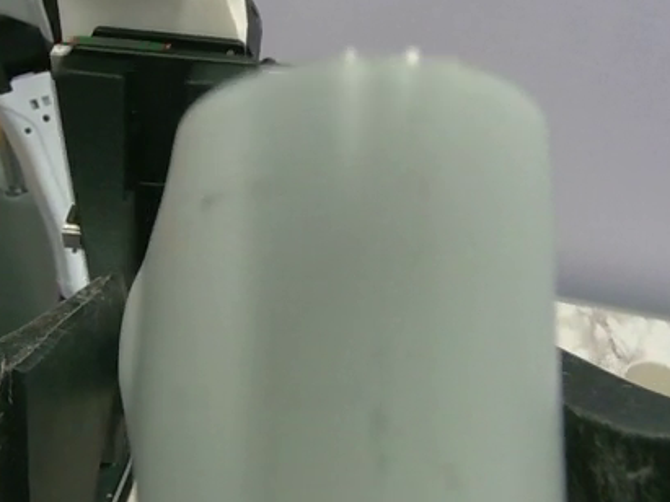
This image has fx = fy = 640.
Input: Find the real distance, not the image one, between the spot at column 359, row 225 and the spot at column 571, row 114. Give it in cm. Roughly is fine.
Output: It's about 69 cm.
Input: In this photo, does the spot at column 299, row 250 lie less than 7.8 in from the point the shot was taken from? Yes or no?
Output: yes
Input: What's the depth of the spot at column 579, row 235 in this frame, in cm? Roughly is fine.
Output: Its depth is about 83 cm.
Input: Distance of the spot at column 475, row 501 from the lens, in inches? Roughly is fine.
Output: Looks like 3 in.
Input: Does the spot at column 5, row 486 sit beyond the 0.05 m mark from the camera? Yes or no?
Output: yes
